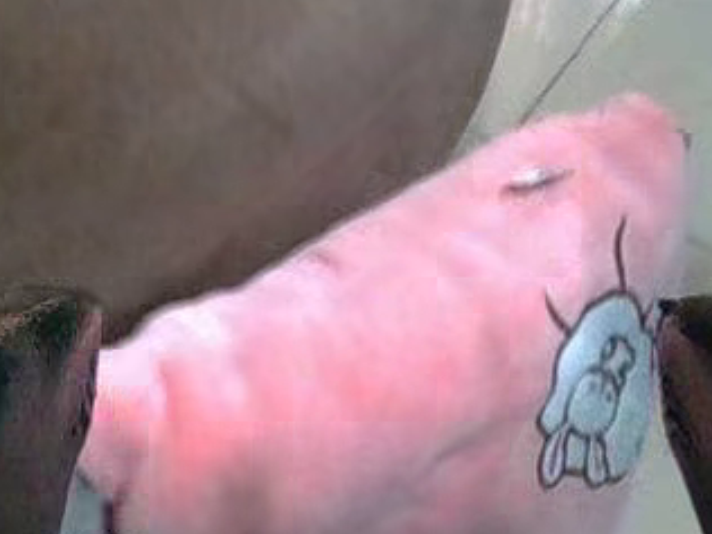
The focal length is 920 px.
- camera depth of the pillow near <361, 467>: 11.7 inches
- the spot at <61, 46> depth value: 11.7 inches
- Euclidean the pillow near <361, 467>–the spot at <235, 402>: 1.9 inches
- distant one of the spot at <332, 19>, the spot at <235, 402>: the spot at <332, 19>
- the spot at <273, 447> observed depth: 11.0 inches
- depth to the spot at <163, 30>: 12.3 inches
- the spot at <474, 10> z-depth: 16.1 inches
